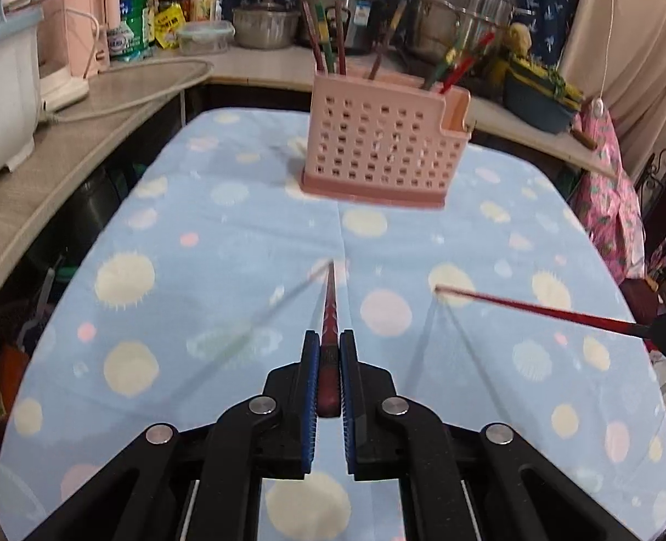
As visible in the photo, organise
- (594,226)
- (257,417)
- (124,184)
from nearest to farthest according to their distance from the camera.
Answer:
(257,417)
(124,184)
(594,226)

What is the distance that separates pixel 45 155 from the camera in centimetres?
28.0

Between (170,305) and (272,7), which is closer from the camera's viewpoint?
(170,305)

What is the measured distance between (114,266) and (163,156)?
0.21 m

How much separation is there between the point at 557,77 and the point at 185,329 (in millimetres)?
912

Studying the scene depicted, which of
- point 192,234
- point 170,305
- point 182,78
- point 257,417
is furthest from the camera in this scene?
point 182,78

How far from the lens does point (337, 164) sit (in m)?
0.37

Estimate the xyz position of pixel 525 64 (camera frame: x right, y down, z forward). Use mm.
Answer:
(489, -507, 627)

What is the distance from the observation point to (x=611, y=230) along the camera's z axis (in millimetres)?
778

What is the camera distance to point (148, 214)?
0.33m

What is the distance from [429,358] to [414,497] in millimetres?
233

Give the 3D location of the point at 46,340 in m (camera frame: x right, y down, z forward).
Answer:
(-0.250, 0.066, 0.211)

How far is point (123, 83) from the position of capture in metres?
0.44

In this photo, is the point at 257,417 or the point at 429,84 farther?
the point at 429,84

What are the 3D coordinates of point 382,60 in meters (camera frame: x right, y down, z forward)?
(0.147, -0.609, 0.840)

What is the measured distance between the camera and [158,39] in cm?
69.7

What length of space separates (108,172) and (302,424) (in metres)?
0.63

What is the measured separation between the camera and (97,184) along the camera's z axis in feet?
1.51

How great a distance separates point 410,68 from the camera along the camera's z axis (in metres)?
0.74

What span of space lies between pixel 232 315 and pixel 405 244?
0.639 ft

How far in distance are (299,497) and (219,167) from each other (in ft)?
1.25

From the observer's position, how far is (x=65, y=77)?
1.194ft

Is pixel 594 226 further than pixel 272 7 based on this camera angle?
Yes
